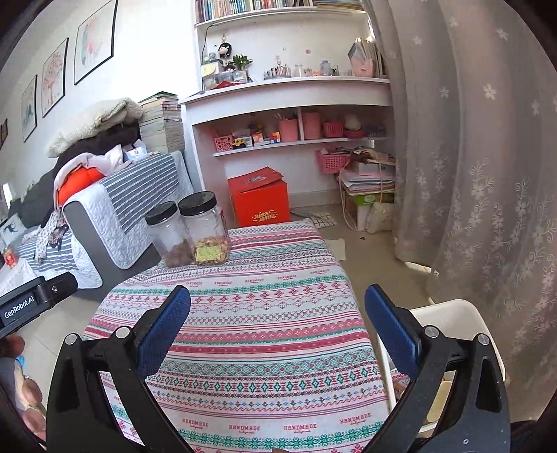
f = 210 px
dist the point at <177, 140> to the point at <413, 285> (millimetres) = 1346
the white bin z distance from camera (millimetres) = 292
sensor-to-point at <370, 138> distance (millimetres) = 1023
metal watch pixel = No metal watch in view
